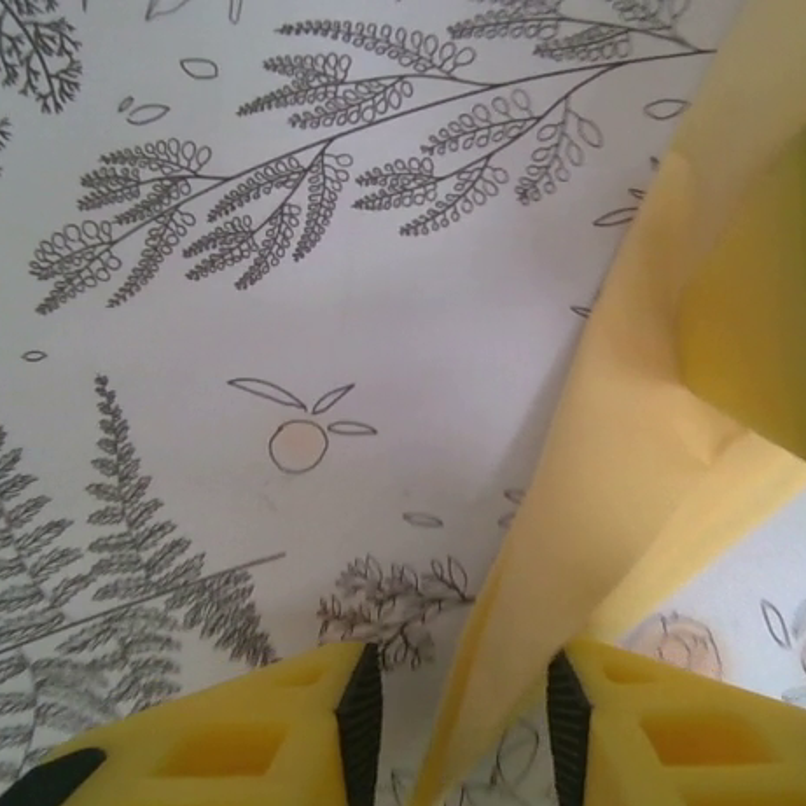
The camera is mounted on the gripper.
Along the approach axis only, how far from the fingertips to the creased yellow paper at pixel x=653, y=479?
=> 1.9 cm.
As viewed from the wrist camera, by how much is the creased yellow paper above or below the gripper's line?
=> Up: 1.9 cm.
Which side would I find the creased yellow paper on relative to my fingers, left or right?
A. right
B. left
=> A. right
